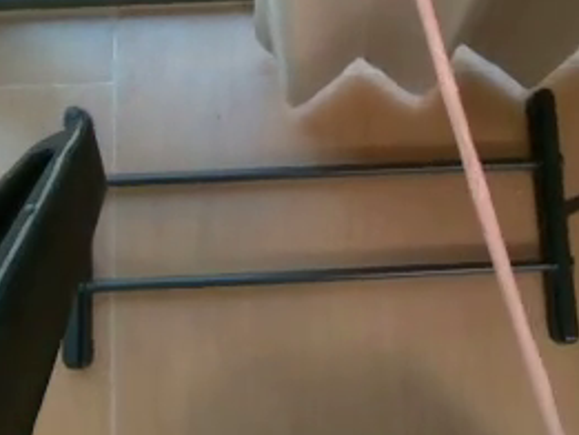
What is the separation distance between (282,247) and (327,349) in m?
0.172

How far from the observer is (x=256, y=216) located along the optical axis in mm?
1159

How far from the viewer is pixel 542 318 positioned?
1.122 meters

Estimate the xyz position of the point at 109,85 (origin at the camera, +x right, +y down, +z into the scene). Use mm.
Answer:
(-298, -222, 1204)

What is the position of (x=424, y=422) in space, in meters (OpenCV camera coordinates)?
(0.206, 0.309, 1.104)

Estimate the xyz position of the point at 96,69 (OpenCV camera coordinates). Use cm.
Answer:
(-32.3, -25.0, 121.1)

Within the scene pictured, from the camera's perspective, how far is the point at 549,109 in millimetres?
1139

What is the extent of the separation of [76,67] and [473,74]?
666mm

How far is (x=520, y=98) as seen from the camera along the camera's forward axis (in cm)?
117.4

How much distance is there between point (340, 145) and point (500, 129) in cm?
26.4

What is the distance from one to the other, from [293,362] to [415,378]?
7.42 inches

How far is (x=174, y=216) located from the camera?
1163 millimetres

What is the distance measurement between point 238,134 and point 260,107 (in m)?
0.058

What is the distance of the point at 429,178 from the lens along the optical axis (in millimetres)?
1164

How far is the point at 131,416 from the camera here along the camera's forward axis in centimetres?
111.5

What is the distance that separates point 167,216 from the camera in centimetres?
116.3

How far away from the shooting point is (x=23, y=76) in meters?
1.214

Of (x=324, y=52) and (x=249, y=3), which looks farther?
(x=249, y=3)

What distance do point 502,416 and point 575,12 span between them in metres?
0.610
